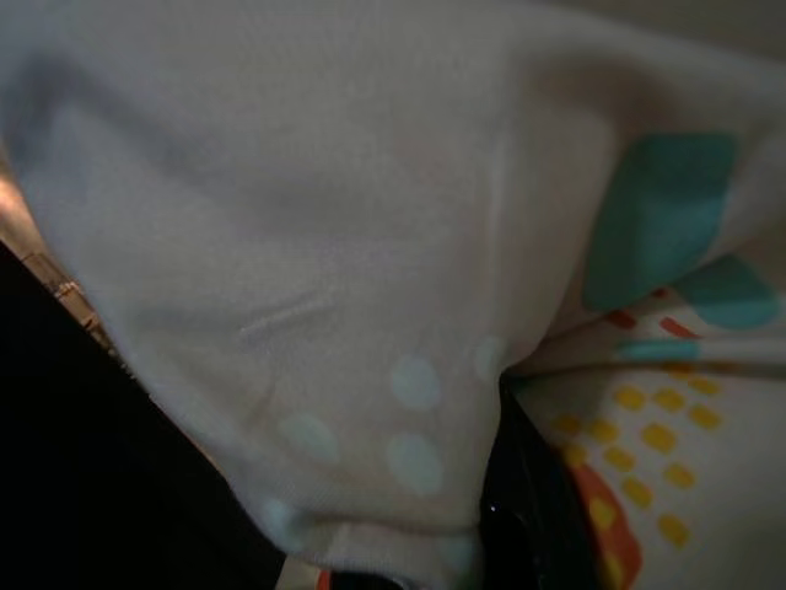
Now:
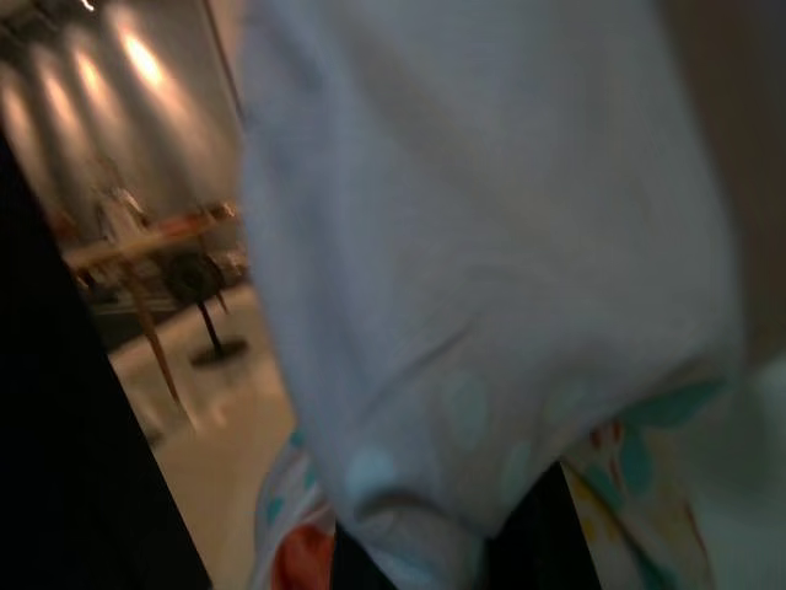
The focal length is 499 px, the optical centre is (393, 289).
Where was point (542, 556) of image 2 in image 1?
on the gripper
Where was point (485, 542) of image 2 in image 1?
on the gripper
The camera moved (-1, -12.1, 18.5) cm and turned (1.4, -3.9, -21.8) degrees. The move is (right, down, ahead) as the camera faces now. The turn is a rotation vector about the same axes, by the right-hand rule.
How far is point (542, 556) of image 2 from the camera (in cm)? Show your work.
In image 1: it moves with the camera, so can't triangulate
Depth ≈ 5.8 cm
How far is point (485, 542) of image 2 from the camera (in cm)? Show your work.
In image 1: it moves with the camera, so can't triangulate
Depth ≈ 6.2 cm
